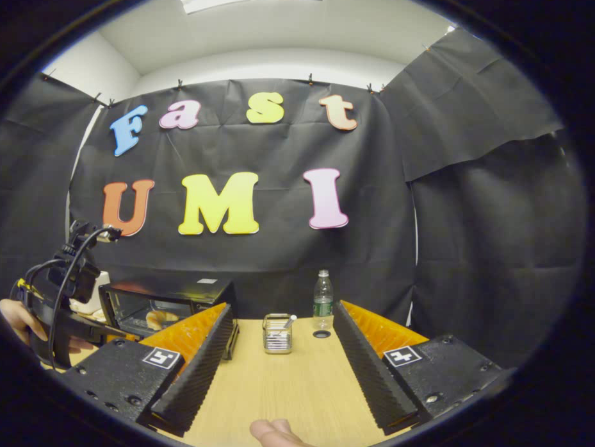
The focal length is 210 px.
Relative to the camera, the surface at (410,204) is deeper than the oven seen at (170,302) by 55.4 cm.
The surface at (337,145) sits 94.3 cm from the camera.
The surface at (186,294) sits 40.0 cm from the camera.
The surface at (246,166) sits 87.8 cm from the camera.
The surface at (254,226) sits 84.2 cm from the camera.
The depth of the surface at (405,193) is 92.3 cm.
The distance between the camera and the surface at (107,257) comes out to 67.3 cm.
In the real scene, the oven seen at (170,302) and the surface at (246,166) are separated by 71.7 cm, point to point.
